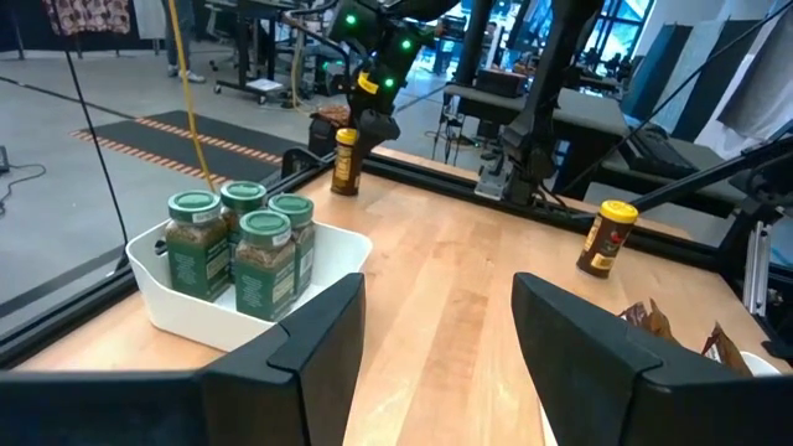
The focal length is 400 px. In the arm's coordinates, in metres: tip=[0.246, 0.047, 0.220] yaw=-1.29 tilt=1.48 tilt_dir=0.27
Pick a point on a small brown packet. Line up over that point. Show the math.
Small brown packet: at (722, 352)
Where the gripper would land: below the image
Gap right in the image ≈ 0.255 m
Gap up in the image ≈ 0.141 m
Image right, in the arm's axes = (cos(yaw), sin(yaw)) = (cos(-1.29), sin(-1.29)) = (0.277, -0.961)
Image up, in the arm's axes = (-sin(yaw), cos(yaw)) = (0.961, 0.277)
Move = gap right * image right + gap up * image up = 0.255 * (0.277, -0.961) + 0.141 * (0.961, 0.277) = (0.206, -0.206) m
Target = tip + move = (0.246, 0.047) + (0.206, -0.206) = (0.452, -0.159) m
Distance to move = sqrt(0.206^2 + (-0.206)^2) = 0.291 m
Lined up before moving (within 0.02 m)? 0.291 >= 0.02, so no
